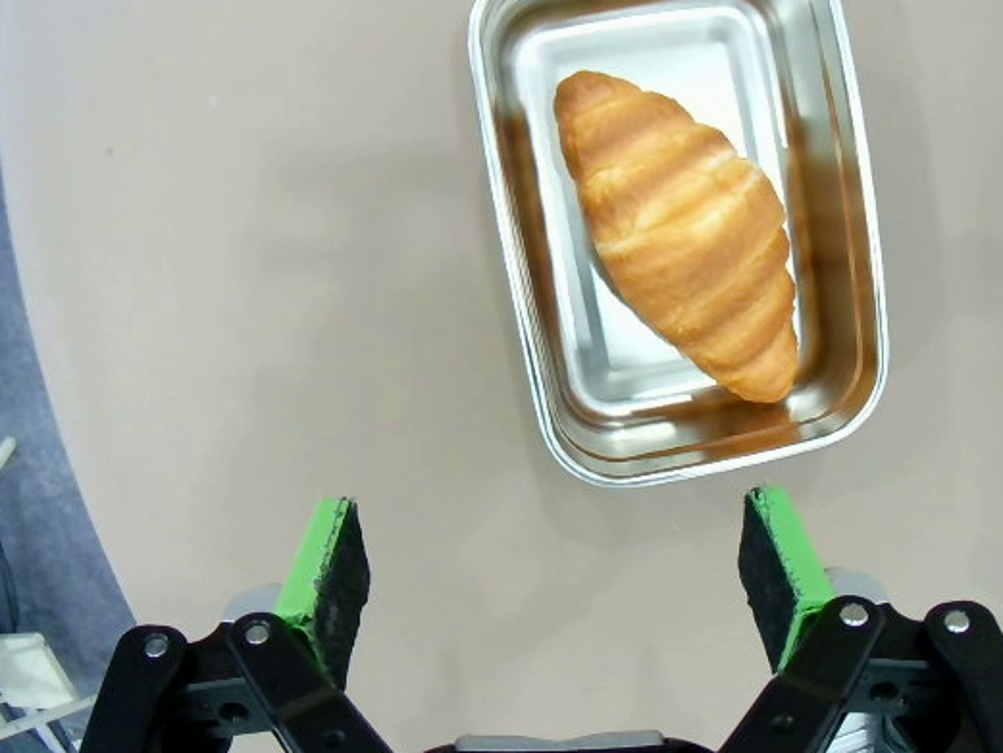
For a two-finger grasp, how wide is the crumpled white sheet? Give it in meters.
I can't tell, because I don't see any crumpled white sheet.
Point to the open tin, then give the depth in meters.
(849, 118), 0.245 meters
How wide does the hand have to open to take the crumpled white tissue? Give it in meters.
I can't tell, because I don't see any crumpled white tissue.
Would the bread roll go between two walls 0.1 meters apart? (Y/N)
Y
